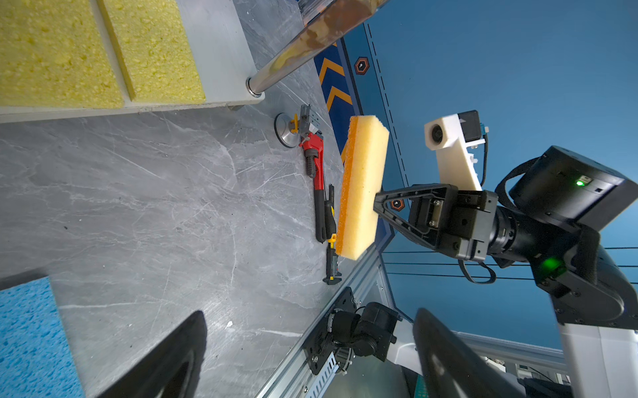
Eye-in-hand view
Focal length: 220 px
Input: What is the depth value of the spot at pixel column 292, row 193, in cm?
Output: Its depth is about 49.2 cm.
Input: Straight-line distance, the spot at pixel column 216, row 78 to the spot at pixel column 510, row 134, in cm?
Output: Somewhere around 61.1 cm.
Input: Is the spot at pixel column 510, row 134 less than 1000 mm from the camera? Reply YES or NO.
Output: YES.
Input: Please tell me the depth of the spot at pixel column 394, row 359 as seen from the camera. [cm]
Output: 40.5 cm from the camera.
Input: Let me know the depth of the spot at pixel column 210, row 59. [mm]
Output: Roughly 312 mm.
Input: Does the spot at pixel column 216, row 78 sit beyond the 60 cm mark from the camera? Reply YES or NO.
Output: NO.
